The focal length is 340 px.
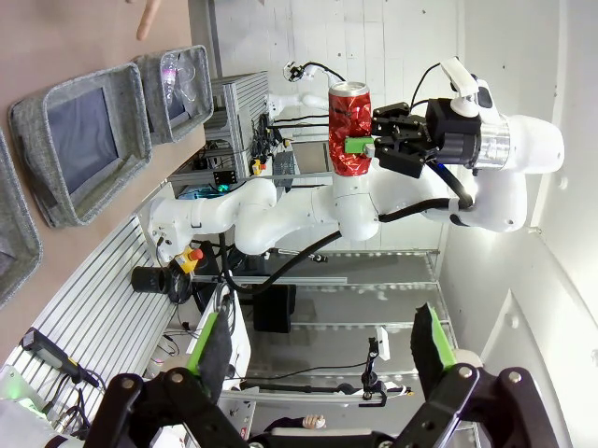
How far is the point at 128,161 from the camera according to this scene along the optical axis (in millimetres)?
642

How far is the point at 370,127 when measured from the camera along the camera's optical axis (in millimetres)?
428

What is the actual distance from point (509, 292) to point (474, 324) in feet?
2.480

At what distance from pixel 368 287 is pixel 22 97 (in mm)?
3785

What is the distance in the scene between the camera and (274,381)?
9.828ft

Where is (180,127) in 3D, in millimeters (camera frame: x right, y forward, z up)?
(-333, 859, 276)

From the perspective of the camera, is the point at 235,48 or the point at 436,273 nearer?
the point at 235,48

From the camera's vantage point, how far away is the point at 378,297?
12.149 ft

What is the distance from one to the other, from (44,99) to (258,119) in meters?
2.075

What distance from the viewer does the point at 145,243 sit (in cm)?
98.3

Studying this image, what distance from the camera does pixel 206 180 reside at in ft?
7.033

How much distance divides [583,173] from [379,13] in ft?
7.921

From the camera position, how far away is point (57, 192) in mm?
402

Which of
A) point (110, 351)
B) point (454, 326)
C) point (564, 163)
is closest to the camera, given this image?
point (110, 351)

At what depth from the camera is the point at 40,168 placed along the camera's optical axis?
1.236ft

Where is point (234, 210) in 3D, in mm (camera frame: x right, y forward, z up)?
(-204, 996, 54)

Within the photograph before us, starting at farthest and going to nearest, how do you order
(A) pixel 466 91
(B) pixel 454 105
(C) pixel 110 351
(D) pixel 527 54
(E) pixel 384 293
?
(E) pixel 384 293 > (D) pixel 527 54 > (C) pixel 110 351 > (B) pixel 454 105 > (A) pixel 466 91

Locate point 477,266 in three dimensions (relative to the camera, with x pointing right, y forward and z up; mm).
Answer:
(1609, 2827, -349)

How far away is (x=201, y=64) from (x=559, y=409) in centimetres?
244.6

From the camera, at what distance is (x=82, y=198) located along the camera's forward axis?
525mm

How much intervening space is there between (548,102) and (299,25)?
2.419 meters

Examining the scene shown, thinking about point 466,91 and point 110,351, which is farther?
point 110,351

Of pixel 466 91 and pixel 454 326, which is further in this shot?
pixel 454 326
